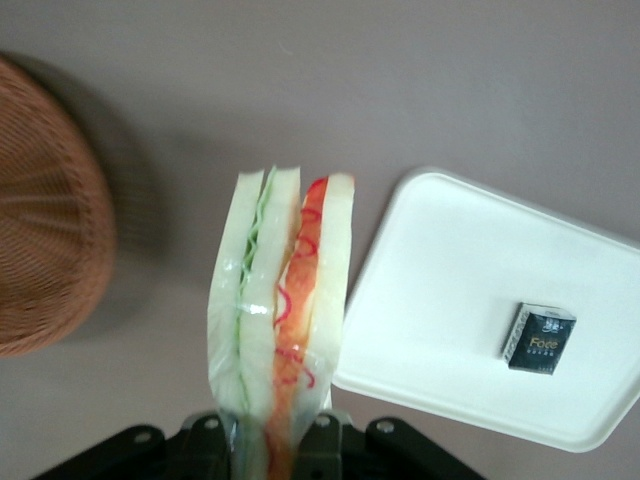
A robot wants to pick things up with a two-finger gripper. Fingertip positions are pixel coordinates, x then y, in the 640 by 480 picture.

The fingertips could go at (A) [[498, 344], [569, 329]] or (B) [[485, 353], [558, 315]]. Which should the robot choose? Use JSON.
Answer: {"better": "A", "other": "finger_hits_object"}

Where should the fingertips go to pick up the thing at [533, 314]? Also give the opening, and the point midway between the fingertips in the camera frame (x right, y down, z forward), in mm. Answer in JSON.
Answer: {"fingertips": [[504, 367], [539, 300]], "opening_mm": 89, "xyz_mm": [224, 101, 434]}

